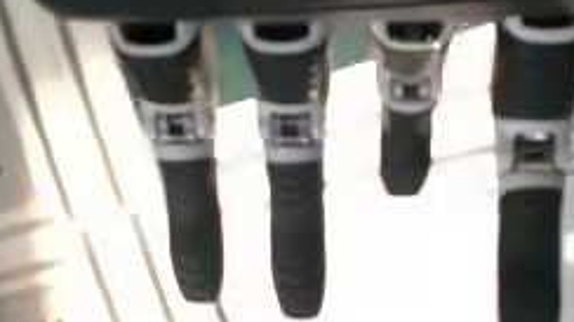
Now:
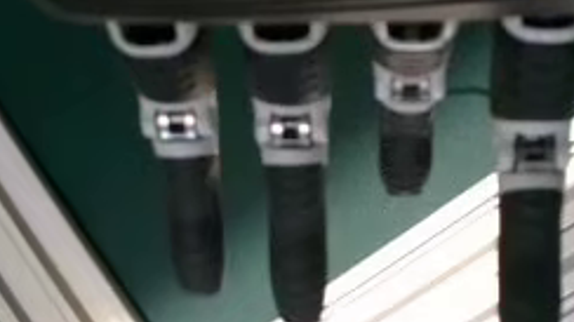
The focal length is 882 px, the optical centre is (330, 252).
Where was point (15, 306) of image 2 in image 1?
[3, 16]
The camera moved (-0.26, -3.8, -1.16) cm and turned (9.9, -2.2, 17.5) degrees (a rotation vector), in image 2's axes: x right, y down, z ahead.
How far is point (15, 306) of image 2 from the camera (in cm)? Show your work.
In image 1: (3, 16)
Lens distortion: too large to triangulate
Depth ~ 78.5 cm
